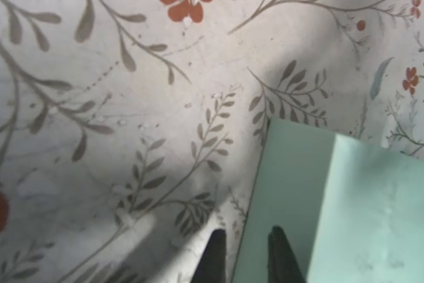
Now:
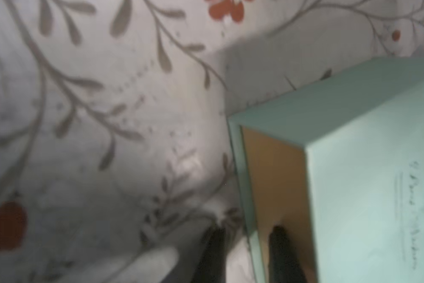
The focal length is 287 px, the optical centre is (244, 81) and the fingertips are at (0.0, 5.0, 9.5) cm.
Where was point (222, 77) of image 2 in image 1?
[185, 72]
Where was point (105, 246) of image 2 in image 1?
[83, 229]
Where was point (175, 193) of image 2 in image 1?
[146, 180]
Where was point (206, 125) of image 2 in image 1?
[172, 117]
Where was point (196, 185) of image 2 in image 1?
[167, 172]
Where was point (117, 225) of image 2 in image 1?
[93, 210]
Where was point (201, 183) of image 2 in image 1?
[171, 170]
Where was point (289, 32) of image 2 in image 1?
[250, 28]
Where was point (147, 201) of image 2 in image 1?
[119, 187]
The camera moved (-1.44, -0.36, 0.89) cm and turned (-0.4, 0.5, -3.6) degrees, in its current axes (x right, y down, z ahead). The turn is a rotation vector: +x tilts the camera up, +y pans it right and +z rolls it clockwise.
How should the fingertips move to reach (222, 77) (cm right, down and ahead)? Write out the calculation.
Same point in image 1: (185, 72)
Lens distortion: small
Without the rotation = (185, 72) rotated by (0.4, -0.5, 3.6) degrees = (183, 66)
Parallax in x = 183 - 222 = -39 px
Pixels from centre = 183 - 244 = -61 px
Depth = (focal length * move right - pixels from centre * move ahead) / parallax = (287 * (-1.44) - (-61) * 0.89) / (-39) = (-413.28 - (-54.29)) / (-39) = -358.99 / (-39) = 9.2 cm
Right of the camera = (x - centre x) * depth / focal length = (222 - 244) * 9.2 / 287 = -0.7 cm
Down from the camera = (y - centre y) * depth / focal length = (77 - 81) * 9.2 / 287 = -0.1 cm
Offset = (right, down, depth) - fingertips = (-0.7, -0.1, 9.2) - (0.0, 5.0, 9.5) = (-0.7, -5.1, -0.3) cm
Between the fingers? no
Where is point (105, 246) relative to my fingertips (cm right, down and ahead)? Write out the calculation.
Same point in image 1: (83, 229)
Lens distortion: small
Without the rotation = (83, 229) rotated by (0.4, -0.5, 3.6) degrees = (71, 217)
Parallax in x = 71 - 105 = -34 px
Pixels from centre = 71 - 244 = -173 px
Depth = (focal length * move right - pixels from centre * move ahead) / parallax = (287 * (-1.44) - (-173) * 0.89) / (-34) = (-413.28 - (-153.97)) / (-34) = -259.31 / (-34) = 7.6 cm
Right of the camera: about -3.7 cm
Down from the camera: about 4.1 cm
Offset = (right, down, depth) - fingertips = (-3.7, 4.1, 7.6) - (0.0, 5.0, 9.5) = (-3.7, -0.9, -1.9) cm
Between the fingers? maybe
